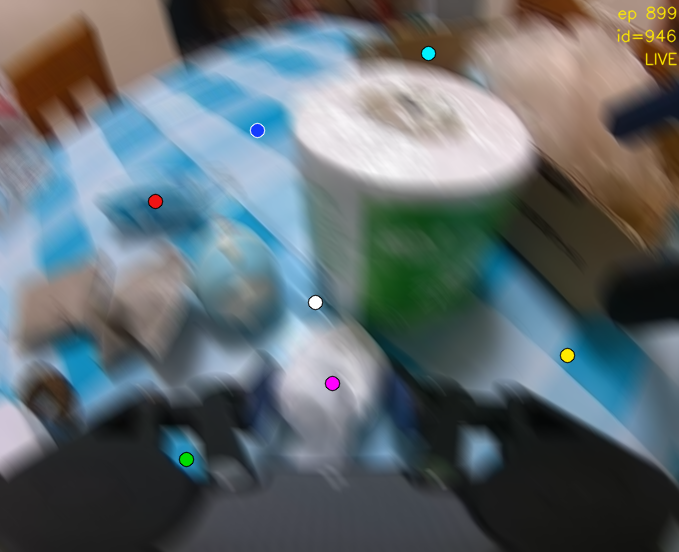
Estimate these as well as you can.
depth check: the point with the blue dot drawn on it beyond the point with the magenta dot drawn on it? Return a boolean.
true

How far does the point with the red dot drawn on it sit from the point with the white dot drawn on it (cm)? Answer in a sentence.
I'd say 12.7 cm.

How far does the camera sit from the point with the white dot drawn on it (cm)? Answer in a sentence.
I'd say 19.2 cm.

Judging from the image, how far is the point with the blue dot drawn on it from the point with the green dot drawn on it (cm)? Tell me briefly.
Roughly 26.7 cm.

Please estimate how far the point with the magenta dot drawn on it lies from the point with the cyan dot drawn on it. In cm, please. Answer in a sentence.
The distance is about 29.5 cm.

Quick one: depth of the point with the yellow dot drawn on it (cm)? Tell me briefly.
Close to 16.4 cm.

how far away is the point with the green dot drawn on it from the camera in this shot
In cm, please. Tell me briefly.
About 14.2 cm.

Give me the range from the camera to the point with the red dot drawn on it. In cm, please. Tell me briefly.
Approximately 21.1 cm.

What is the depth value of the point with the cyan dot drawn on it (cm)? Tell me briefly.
Around 27.1 cm.

